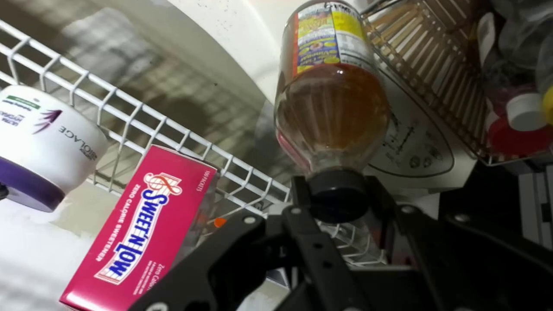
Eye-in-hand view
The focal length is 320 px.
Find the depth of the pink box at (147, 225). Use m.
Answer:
0.257
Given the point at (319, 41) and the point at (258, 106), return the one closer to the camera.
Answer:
point at (319, 41)
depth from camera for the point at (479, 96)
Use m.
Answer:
0.495
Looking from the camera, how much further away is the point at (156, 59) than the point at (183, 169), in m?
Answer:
0.404
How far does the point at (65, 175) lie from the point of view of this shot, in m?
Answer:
0.283
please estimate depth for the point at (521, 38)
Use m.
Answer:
0.300
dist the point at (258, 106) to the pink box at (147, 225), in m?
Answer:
0.565
